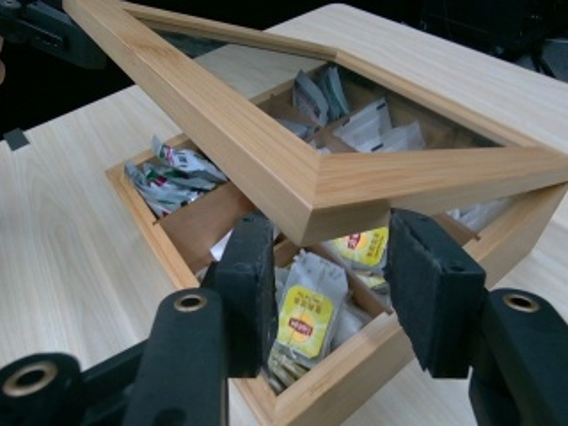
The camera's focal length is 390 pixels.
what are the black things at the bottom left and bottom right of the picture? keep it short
gripper fingers
From the spot at pixel 29,313, how far is the lid @ 215,107? Use centimetres. A rough figure will do. Just the number.
28
Guess how far the spot at pixel 386,343 is from the lens. Use centimetres. A rough figure will do. Just the number.
18
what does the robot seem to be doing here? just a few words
opening or closing a wooden box
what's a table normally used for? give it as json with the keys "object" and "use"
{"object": "table", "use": "holding things up on a flat surface"}
How far back from the lens is the lid @ 215,107? Use centimetres. A rough figure will do. Just the number.
12
